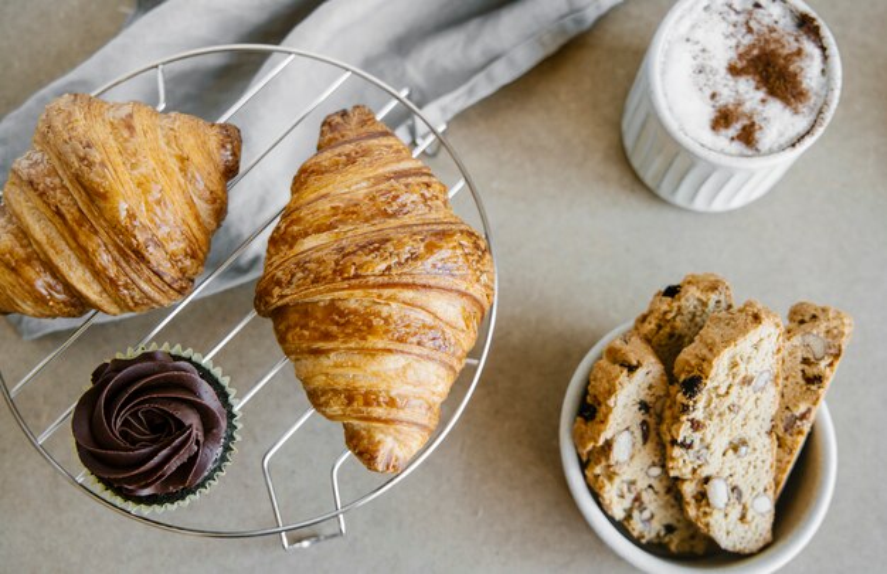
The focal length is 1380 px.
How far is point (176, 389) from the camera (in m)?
0.54
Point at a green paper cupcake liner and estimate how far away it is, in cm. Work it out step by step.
Position in the image: (223, 457)
Edge pixels: (148, 513), (211, 362)
Size in pixels = √((211 − 148)² + (513 − 362)²) = 164 px
Physical size ≈ 6.7 cm
Distance from the camera = focal length × physical size / size in pixels = 1380 × 6.7 / 164 = 56.4 cm
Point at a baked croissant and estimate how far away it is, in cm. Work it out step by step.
Position in the image: (374, 288)
Edge pixels: (354, 109), (394, 469)
Size in pixels = √((394 − 354)² + (469 − 109)²) = 362 px
Physical size ≈ 14.2 cm
Distance from the camera = focal length × physical size / size in pixels = 1380 × 14.2 / 362 = 54.1 cm
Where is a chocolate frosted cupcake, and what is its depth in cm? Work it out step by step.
Position in the image: (156, 427)
Edge pixels: (105, 489), (208, 362)
Size in pixels = √((208 − 105)² + (489 − 362)²) = 164 px
Physical size ≈ 6.4 cm
Distance from the camera = focal length × physical size / size in pixels = 1380 × 6.4 / 164 = 53.9 cm
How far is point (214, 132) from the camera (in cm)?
57.6
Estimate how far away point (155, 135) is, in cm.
55.7
